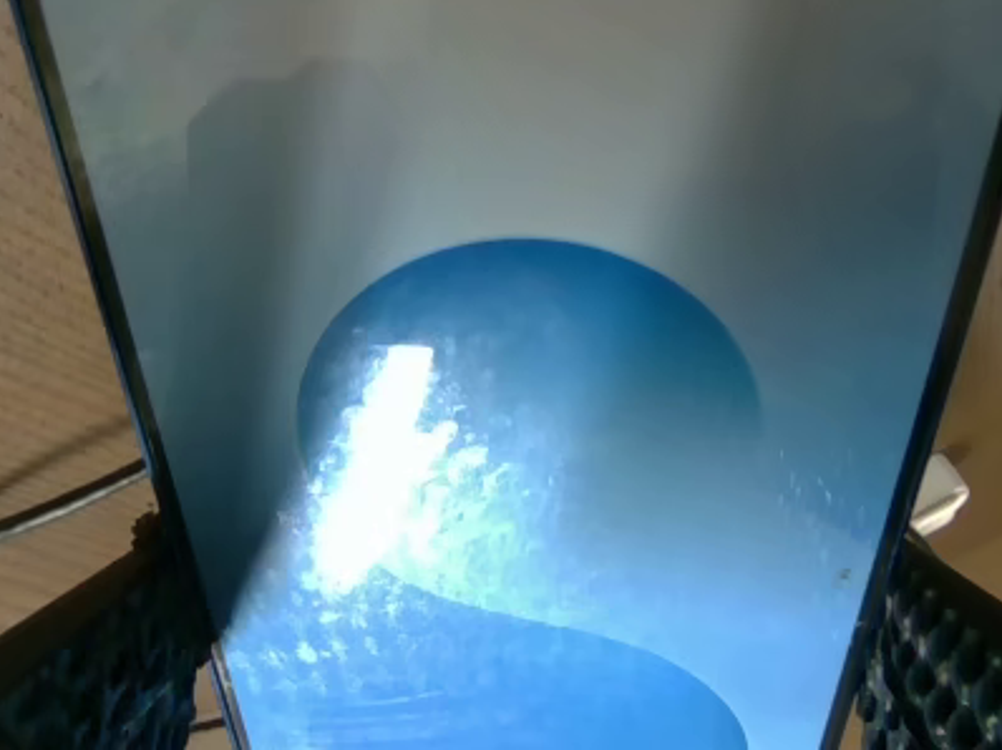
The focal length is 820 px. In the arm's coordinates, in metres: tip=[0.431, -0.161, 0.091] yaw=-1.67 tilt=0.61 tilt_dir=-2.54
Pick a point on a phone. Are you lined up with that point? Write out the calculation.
Phone: pixel (537, 134)
Going straight down, the gripper lands at: (526, 586)
Gap right in the picture: about 0.008 m
Gap up in the picture: about 0.053 m
Picture right, in the arm's axes = (cos(yaw), sin(yaw)) = (cos(-1.67), sin(-1.67)) = (-0.099, -0.995)
Picture up, in the arm's axes = (-sin(yaw), cos(yaw)) = (0.995, -0.099)
Move = gap right * picture right + gap up * picture up = 0.008 * (-0.099, -0.995) + 0.053 * (0.995, -0.099) = (0.052, -0.013) m
Target = tip + move = (0.431, -0.161) + (0.052, -0.013) = (0.483, -0.174) m
Length of the move = sqrt(0.052^2 + (-0.013)^2) = 0.054 m
Lined up (within 0.02 m)? 0.054 >= 0.02, so no
